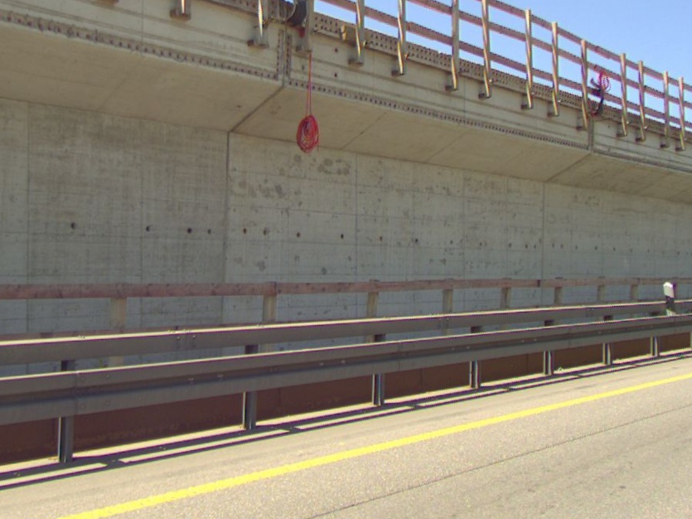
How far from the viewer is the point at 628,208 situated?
921 inches

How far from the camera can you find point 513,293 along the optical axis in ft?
51.5

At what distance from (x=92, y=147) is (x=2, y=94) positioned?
1388mm

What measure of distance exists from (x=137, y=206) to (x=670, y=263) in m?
19.1

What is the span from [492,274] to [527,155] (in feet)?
8.07

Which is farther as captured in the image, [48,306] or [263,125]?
[263,125]

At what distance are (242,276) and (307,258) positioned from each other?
1.48 meters

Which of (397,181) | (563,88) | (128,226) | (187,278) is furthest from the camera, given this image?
(563,88)

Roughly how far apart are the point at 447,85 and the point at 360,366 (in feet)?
25.4

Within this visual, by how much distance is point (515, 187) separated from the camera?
18.9 meters

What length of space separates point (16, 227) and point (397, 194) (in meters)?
7.81

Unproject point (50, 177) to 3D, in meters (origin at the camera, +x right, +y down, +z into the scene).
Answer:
(-3.62, -0.97, 9.64)

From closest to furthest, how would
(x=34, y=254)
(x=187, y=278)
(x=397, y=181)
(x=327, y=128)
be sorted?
(x=34, y=254) → (x=187, y=278) → (x=327, y=128) → (x=397, y=181)

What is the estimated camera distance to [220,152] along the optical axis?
11.9 metres

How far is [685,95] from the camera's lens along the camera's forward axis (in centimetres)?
2345

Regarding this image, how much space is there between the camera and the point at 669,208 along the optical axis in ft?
84.1

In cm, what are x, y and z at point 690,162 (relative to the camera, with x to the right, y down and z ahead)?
(884, -249, 2401)

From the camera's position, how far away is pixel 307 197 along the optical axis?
13.5m

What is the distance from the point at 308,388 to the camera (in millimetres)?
9134

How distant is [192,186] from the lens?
1151 centimetres

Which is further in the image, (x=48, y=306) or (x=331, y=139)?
(x=331, y=139)

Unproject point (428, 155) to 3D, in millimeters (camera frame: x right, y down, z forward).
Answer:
(1455, -1864, 15983)

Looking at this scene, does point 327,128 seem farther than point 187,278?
Yes
